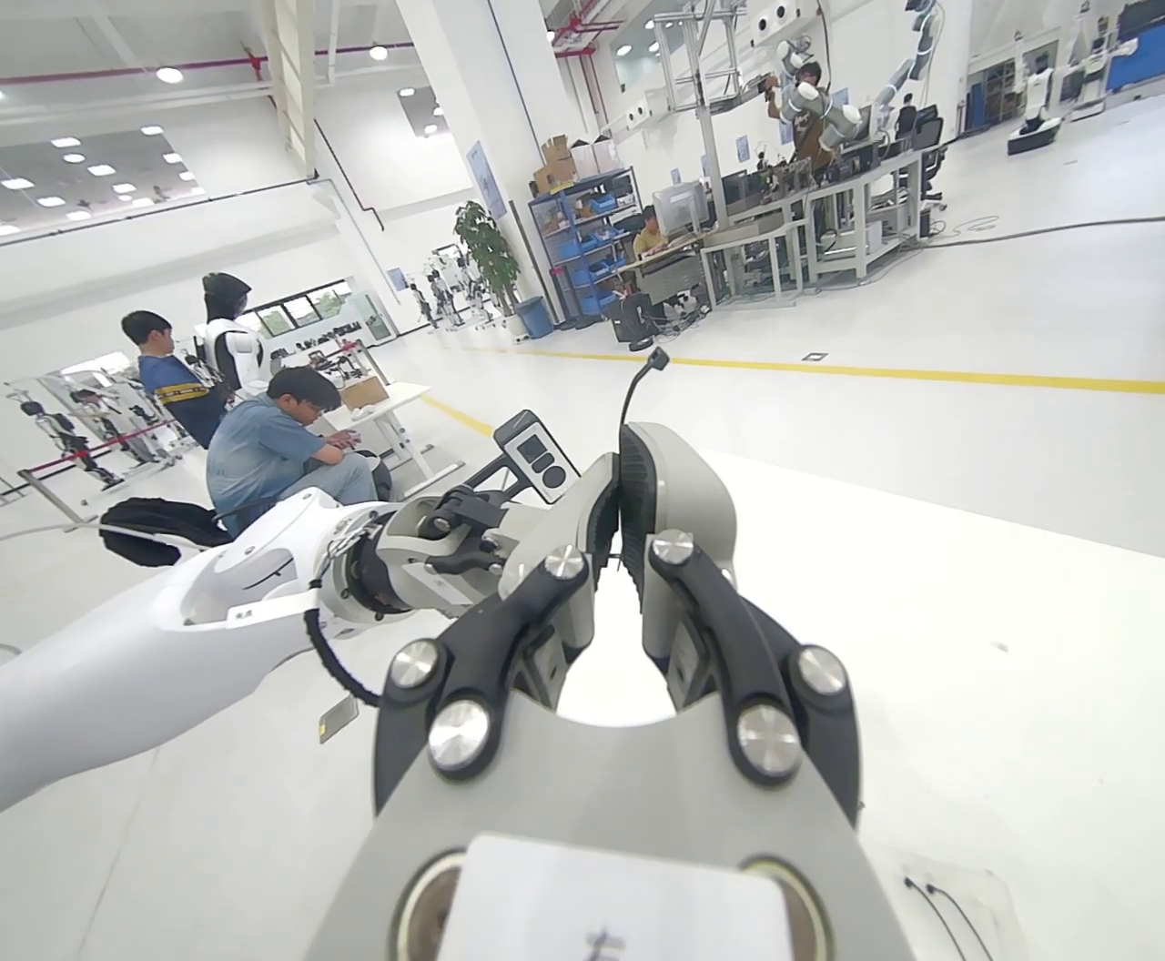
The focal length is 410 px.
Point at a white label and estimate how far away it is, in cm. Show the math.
Location: (528, 899)
Edge pixels: (455, 897), (782, 897)
Apparent span = 782 - 455 = 327 px
Real span ≈ 3.5 cm
Distance from the camera = focal length · real span / apparent span = 410 · 3.5 / 327 = 4.4 cm
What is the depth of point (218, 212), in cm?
532.6
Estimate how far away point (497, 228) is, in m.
5.25
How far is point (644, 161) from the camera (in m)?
5.65
